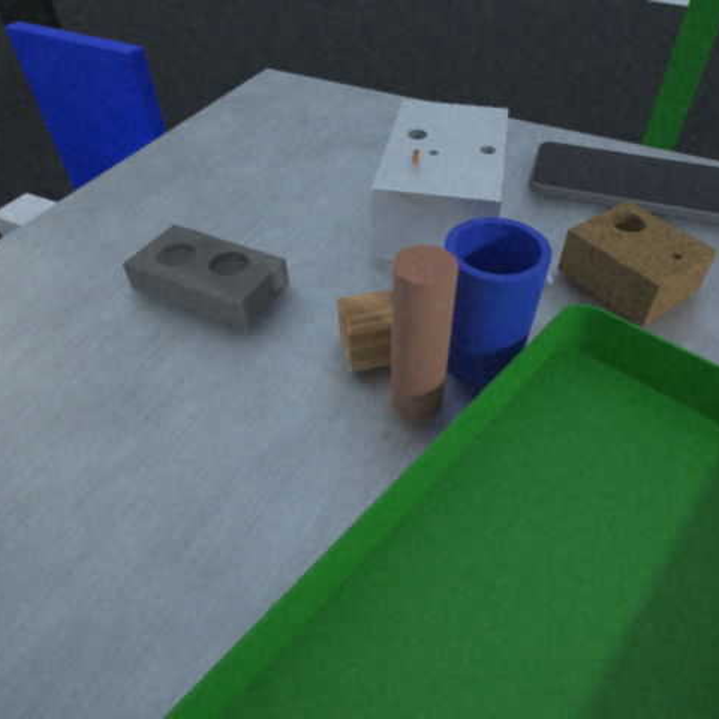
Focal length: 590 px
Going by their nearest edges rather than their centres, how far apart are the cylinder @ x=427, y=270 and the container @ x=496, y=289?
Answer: 1.0 cm
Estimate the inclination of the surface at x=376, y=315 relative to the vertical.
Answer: 90 degrees
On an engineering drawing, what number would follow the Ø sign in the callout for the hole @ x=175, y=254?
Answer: 2.3 cm
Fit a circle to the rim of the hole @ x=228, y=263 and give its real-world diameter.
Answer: 2.3 cm
